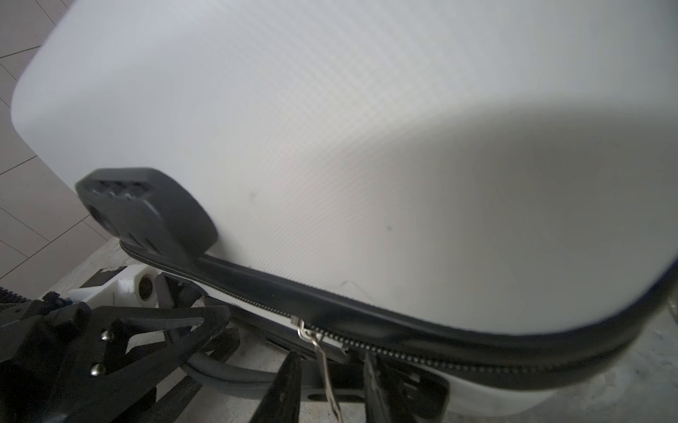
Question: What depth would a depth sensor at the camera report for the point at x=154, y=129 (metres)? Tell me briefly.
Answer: In this image, the depth of the point at x=154, y=129 is roughly 0.066 m.

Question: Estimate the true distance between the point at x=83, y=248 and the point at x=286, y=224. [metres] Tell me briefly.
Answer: The real-world distance between the point at x=83, y=248 and the point at x=286, y=224 is approximately 0.700 m.

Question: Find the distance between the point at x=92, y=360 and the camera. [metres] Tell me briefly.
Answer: The distance between the lens and the point at x=92, y=360 is 0.139 m.

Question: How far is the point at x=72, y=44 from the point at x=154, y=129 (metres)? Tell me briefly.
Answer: A string stretched from the point at x=72, y=44 to the point at x=154, y=129 would measure 0.034 m.

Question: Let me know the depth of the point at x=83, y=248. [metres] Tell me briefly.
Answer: Relative to the camera, the point at x=83, y=248 sits at a depth of 0.524 m.

